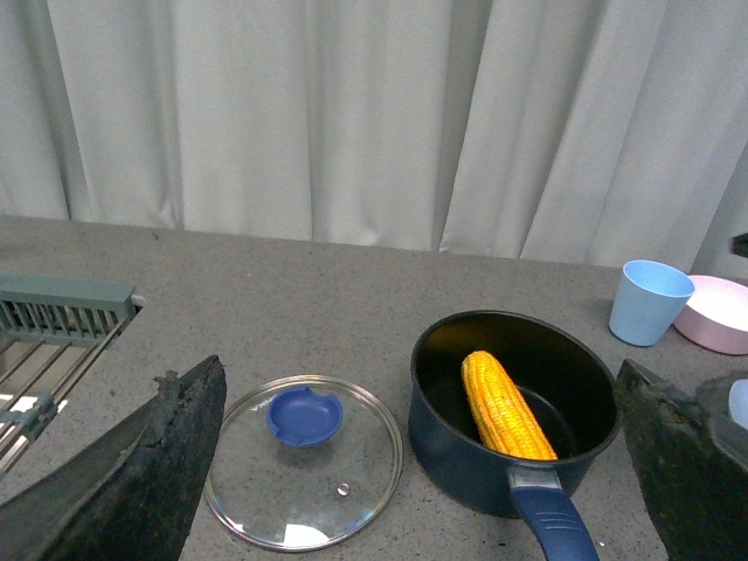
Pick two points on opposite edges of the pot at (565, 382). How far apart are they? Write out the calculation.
Physical span ≈ 17.7 cm
Edges: (495, 514), (527, 317)
Apparent span = √((527 − 495)² + (514 − 317)²) = 200 px
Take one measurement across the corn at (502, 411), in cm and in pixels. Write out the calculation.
Physical span ≈ 4.4 cm
Edges: (478, 426), (523, 400)
Apparent span = √((523 − 478)² + (426 − 400)²) = 52 px
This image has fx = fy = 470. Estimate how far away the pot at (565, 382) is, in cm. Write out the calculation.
Distance = focal length × physical span ÷ apparent span = 470 × 17.7 ÷ 200 = 41.6 cm
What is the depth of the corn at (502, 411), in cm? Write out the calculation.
Distance = focal length × physical span ÷ apparent span = 470 × 4.4 ÷ 52 = 39.8 cm
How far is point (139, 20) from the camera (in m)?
0.584
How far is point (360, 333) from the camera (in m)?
0.547
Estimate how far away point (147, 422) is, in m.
0.075
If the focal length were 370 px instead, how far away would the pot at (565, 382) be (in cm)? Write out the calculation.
Distance = focal length × physical span ÷ apparent span = 370 × 17.7 ÷ 200 = 32.7 cm
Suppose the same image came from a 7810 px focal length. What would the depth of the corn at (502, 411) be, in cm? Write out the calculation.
Distance = focal length × physical span ÷ apparent span = 7810 × 4.4 ÷ 52 = 660.8 cm
